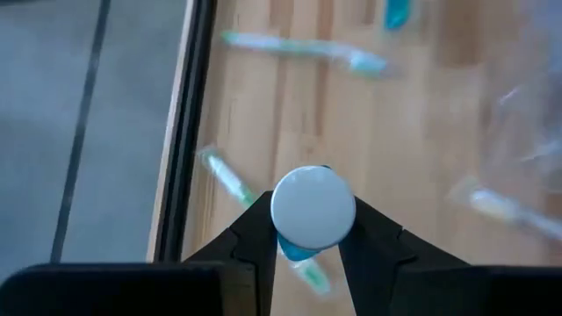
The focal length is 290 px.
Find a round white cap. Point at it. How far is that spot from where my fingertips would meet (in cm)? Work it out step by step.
Where the fingertips would meet: at (309, 209), depth ≈ 11.0 cm
Round white cap: at (313, 208), depth ≈ 7.6 cm
Forward = object depth − fingertip depth = 7.6 − 11.0 = -3.4 cm
Right of the fingertips ≈ -0.2 cm
Down from the fingertips ≈ -0.6 cm
Total distance = √(forward² + right² + down²) = √((-3.4)² + (-0.2)² + (-0.6)²) = 3.5 cm
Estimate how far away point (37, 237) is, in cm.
156.5
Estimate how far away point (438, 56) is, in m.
0.260
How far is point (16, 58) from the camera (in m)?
1.797
